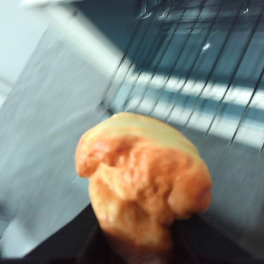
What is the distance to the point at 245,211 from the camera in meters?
0.245

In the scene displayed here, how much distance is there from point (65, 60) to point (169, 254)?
22.85 inches

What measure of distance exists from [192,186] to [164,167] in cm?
1.0

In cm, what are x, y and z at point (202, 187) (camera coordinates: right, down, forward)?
(2.2, 1.7, 7.8)

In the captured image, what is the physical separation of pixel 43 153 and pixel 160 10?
345 mm

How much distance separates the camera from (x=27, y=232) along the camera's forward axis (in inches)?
17.44

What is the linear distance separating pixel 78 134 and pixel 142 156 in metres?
0.394

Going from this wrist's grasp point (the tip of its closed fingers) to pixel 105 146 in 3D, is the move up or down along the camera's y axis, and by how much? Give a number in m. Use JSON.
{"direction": "up", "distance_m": 0.024}

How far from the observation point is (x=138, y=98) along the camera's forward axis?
1.295 ft

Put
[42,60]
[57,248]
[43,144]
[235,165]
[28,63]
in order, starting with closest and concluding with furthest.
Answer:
[57,248], [235,165], [43,144], [42,60], [28,63]

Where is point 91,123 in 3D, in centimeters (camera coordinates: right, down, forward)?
(-7.3, -1.6, 44.8)

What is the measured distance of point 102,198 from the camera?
0.079m

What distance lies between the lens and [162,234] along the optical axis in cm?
7.9

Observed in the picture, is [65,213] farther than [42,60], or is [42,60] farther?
[42,60]

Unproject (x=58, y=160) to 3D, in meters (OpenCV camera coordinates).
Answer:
(-0.137, 0.053, 0.467)

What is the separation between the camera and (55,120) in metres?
0.526

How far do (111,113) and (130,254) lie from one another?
0.354 meters

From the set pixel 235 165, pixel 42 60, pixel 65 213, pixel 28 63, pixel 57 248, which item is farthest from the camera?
pixel 28 63

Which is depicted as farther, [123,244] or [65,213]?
[65,213]

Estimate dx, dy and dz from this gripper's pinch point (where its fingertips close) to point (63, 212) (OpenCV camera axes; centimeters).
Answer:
(-11.4, 10.1, 28.3)

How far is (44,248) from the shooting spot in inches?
2.78

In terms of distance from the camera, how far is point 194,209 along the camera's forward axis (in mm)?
78

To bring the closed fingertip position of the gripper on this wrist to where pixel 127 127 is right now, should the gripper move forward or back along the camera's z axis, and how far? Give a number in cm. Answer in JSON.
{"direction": "back", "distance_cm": 3.3}

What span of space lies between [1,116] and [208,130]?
0.617m

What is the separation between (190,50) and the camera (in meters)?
0.339

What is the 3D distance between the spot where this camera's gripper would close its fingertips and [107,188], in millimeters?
46
